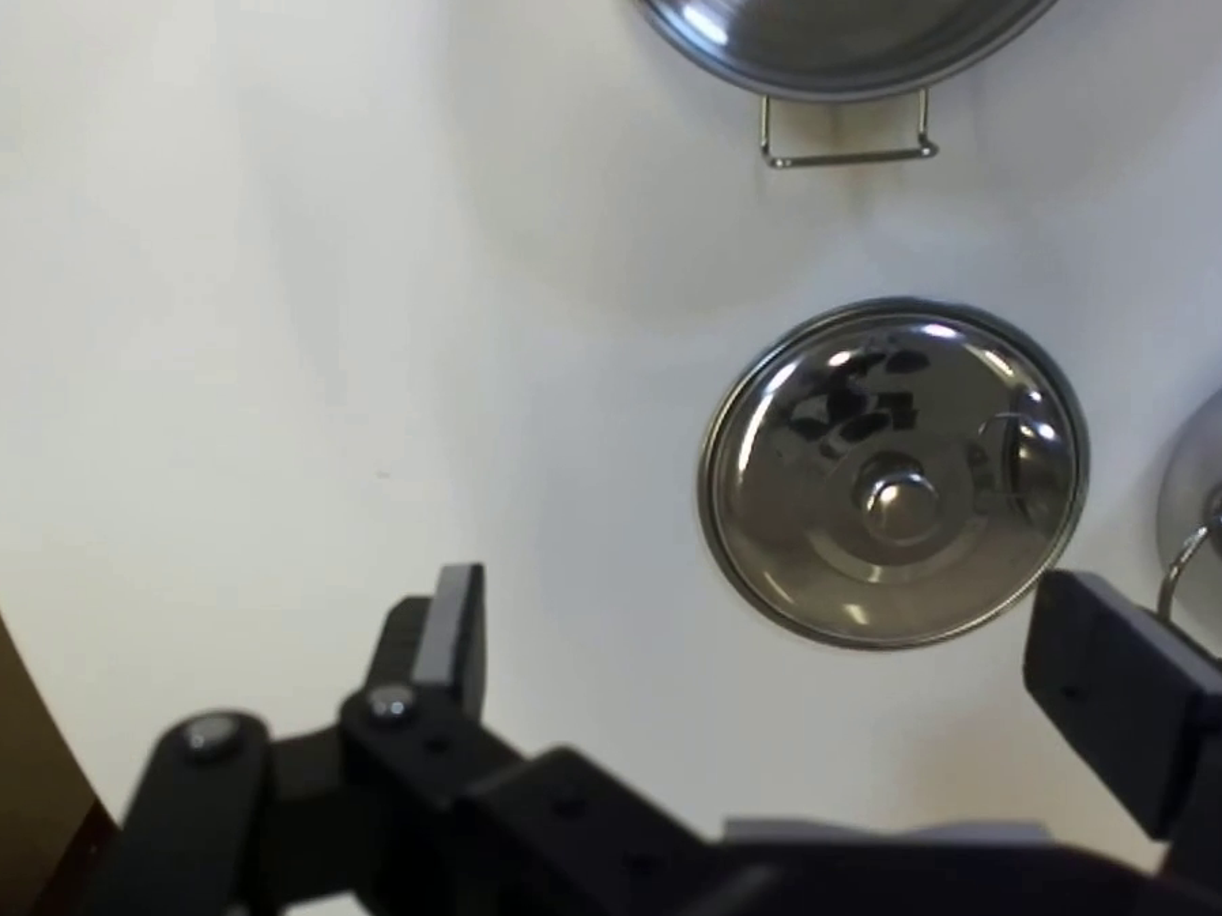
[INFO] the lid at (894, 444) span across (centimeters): 9
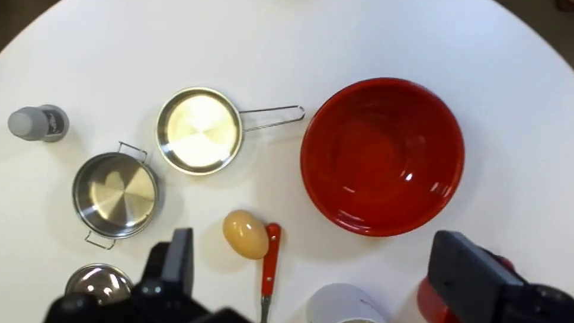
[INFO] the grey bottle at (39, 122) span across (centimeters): 4
